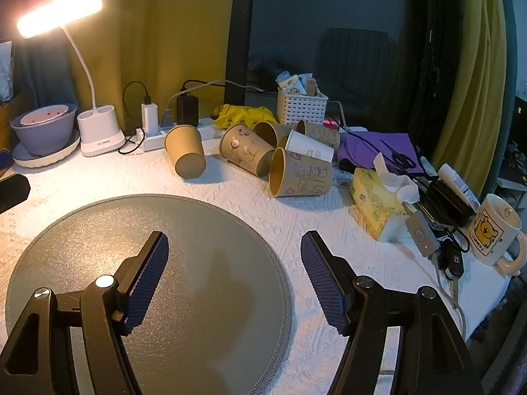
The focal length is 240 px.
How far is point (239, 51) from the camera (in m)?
0.54
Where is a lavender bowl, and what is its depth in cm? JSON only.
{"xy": [44, 139], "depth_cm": 36.1}
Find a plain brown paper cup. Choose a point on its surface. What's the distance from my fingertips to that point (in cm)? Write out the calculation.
Where the fingertips would meet: at (236, 237), depth ≈ 12.9 cm
Plain brown paper cup: at (183, 140), depth ≈ 38.3 cm
Ahead = object depth - fingertip depth = 38.3 - 12.9 = 25.4 cm
Right of the fingertips ≈ -8.6 cm
Down from the fingertips ≈ -8.8 cm
Straight-line distance = sqrt(ahead^2 + right^2 + down^2) = sqrt(25.4^2 + (-8.6)^2 + (-8.8)^2) = 28.2 cm
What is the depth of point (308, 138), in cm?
40.0
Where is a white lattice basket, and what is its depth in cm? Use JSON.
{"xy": [291, 109], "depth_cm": 48.8}
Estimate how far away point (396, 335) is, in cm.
15.3
